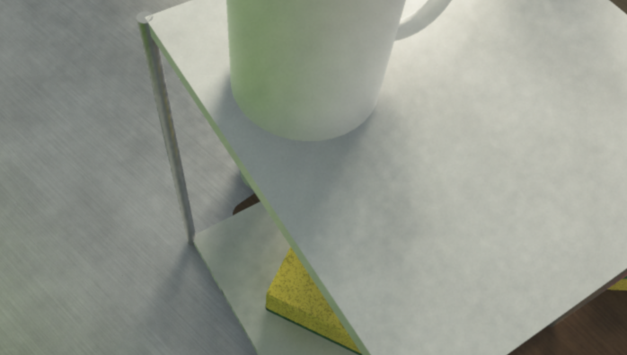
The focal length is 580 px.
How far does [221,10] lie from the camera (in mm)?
333

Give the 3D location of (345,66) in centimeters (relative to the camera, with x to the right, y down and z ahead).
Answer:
(1.3, -4.7, 24.8)

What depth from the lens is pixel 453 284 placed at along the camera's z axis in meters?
0.258

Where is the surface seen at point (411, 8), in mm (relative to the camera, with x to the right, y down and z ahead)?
(58, -100, 347)

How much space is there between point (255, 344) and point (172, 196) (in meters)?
0.180

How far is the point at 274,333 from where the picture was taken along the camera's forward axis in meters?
0.527

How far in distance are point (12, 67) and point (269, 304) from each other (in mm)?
423

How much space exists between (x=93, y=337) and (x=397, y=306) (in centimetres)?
36.9

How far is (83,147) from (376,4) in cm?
48.5

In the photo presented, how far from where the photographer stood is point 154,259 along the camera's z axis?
1.855 ft

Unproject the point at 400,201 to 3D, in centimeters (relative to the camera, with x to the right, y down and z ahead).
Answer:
(4.1, 1.1, 27.8)

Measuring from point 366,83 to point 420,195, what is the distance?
6.0cm

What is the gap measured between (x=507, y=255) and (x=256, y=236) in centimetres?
34.0

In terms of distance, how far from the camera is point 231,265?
0.557 metres

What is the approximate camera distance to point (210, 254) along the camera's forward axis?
1.842 feet

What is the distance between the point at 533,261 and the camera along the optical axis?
0.268 metres

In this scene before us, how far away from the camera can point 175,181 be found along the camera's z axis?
47.2 cm

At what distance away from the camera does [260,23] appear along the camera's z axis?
23.3 centimetres
